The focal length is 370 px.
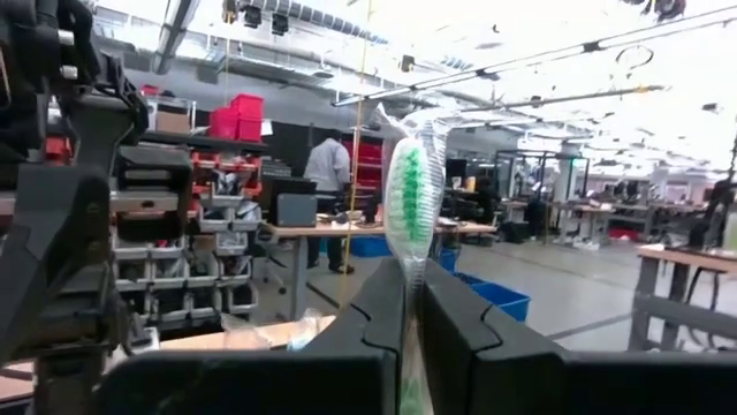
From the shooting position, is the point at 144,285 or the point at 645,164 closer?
the point at 144,285

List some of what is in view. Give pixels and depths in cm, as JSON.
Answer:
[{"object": "green-bristled toothbrush", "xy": [409, 208], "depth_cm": 9.6}]

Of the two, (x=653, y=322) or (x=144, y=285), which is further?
(x=653, y=322)

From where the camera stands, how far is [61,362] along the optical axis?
34.4cm

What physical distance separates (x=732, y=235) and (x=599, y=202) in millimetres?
3275

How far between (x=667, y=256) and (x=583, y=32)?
2643 mm

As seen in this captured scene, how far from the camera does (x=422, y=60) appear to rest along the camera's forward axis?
486.0 centimetres

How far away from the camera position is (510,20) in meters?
3.634

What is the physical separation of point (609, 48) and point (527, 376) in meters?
4.679

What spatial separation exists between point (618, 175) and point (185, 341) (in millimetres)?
6041

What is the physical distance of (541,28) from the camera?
367.0 centimetres

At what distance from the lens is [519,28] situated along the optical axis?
372.4 cm

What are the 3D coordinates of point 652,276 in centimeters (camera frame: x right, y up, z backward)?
(164.1, -39.0, -213.2)

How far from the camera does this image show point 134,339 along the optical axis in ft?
1.597

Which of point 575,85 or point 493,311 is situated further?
point 575,85

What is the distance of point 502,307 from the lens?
283.1 cm

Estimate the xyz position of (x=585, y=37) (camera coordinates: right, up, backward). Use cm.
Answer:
(217.8, 173.3, -371.0)

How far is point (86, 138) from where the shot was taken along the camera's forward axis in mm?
438
